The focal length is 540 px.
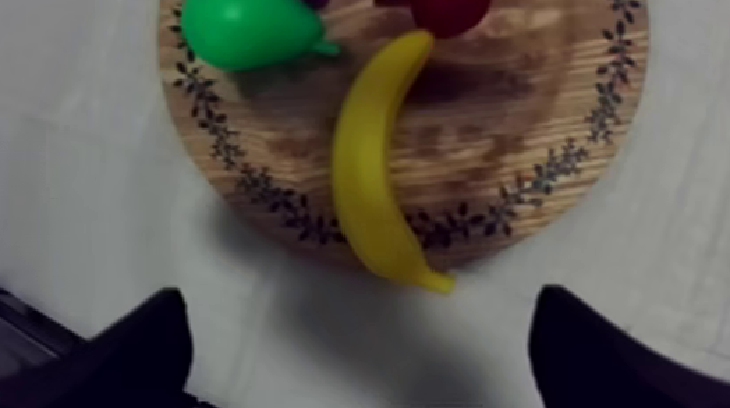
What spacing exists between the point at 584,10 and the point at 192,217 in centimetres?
27.5

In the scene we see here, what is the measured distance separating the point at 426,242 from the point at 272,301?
0.104 m

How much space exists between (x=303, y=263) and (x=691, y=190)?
0.826 feet

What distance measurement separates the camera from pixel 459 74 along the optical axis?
30.9cm

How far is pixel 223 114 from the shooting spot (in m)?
0.320

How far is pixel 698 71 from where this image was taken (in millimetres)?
294

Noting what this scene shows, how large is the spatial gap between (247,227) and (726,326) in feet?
1.080

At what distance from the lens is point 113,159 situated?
33.6 centimetres

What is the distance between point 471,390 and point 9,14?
17.18 inches

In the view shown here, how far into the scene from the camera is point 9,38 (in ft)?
1.110

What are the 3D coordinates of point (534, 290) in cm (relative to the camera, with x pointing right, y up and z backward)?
(10.3, -5.3, -31.5)

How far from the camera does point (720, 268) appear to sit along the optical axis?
302mm

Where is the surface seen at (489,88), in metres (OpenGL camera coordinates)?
(0.073, 0.068, -0.308)

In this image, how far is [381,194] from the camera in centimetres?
28.1

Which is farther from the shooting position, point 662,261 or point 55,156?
point 55,156

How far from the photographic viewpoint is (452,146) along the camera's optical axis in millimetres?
312

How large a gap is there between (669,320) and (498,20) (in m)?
0.222

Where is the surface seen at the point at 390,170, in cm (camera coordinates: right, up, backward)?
(1.5, 1.9, -31.6)

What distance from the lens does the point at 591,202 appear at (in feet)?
1.011

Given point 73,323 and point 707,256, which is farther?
point 73,323

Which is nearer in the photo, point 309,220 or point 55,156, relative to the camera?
point 309,220
